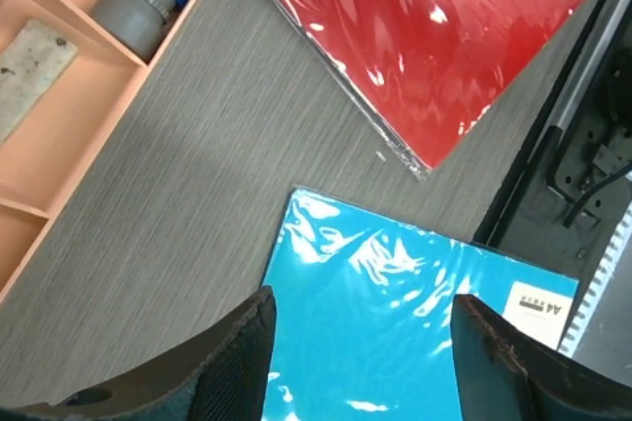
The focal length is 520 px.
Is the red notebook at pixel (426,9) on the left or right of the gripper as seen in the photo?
Right.

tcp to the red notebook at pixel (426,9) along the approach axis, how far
23.8 centimeters.

